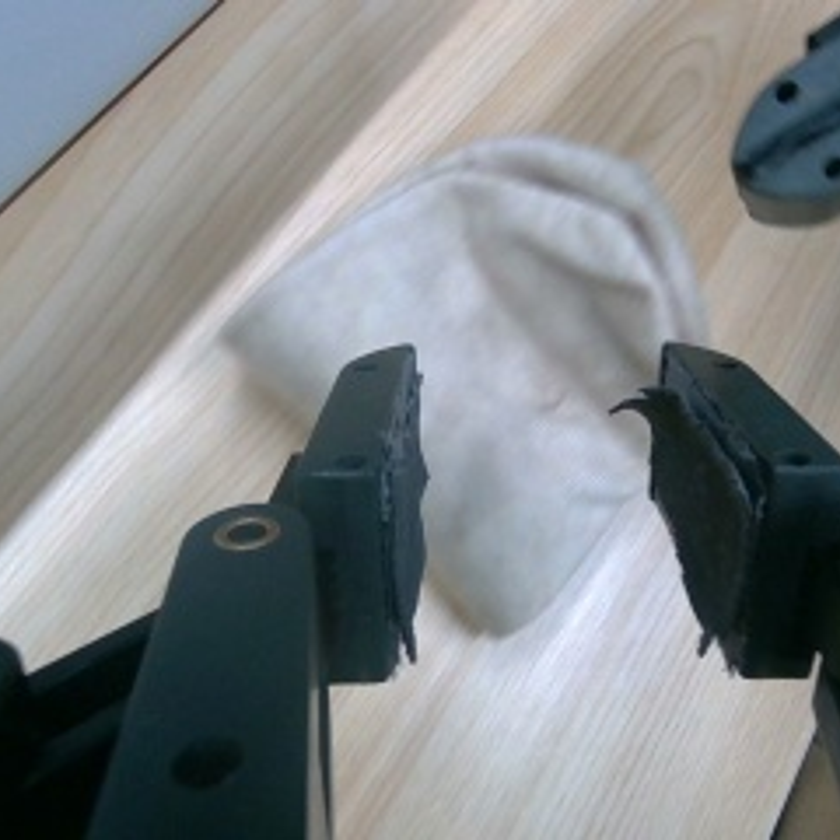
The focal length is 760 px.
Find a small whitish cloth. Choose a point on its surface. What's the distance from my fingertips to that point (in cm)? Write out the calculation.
Where the fingertips would meet: pixel (551, 470), depth: about 11.4 cm
Small whitish cloth: pixel (509, 264), depth: about 18.8 cm
Forward = object depth - fingertip depth = 18.8 - 11.4 = 7.4 cm
Right of the fingertips: about -0.4 cm
Down from the fingertips: about -4.6 cm
Straight-line distance = sqrt(forward^2 + right^2 + down^2) = sqrt(7.4^2 + (-0.4)^2 + (-4.6)^2) = 8.7 cm
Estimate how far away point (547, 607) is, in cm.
17.4
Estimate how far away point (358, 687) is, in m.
0.159
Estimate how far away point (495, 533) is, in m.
0.174
